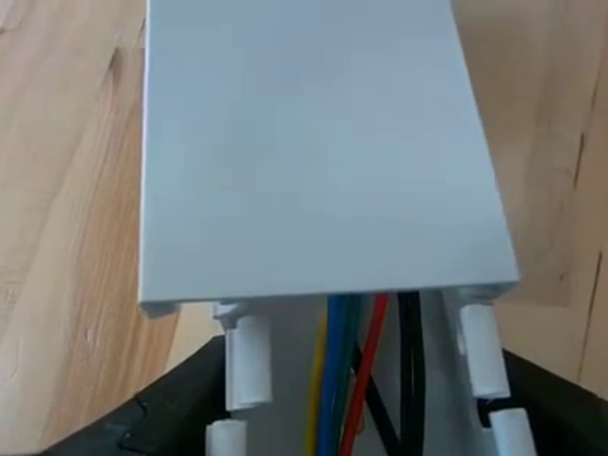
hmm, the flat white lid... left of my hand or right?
Left

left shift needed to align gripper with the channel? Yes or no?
Yes

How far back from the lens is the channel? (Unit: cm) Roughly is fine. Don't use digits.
Eight centimetres

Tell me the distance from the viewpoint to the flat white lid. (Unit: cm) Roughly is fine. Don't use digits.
Eight centimetres

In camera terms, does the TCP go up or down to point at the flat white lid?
Up

